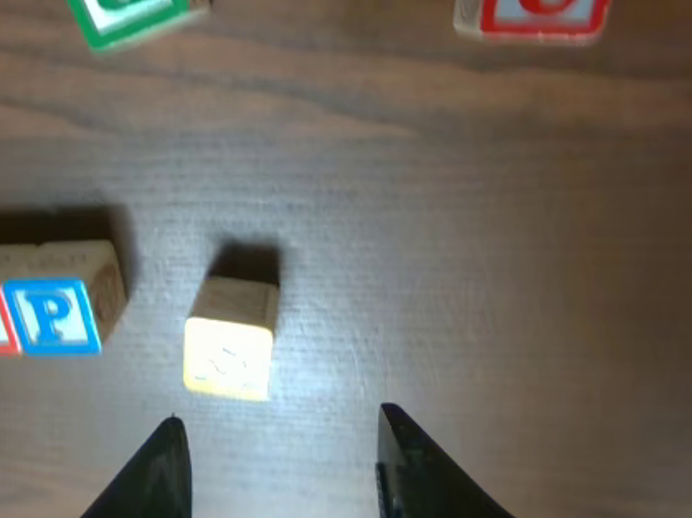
Is point 184,154 out past 7.6 cm from the camera? Yes
Is point 32,327 out past 30 cm from the camera? No
Is point 385,345 out past 9 cm from the camera? Yes
Is point 94,334 out past 9 cm from the camera? Yes
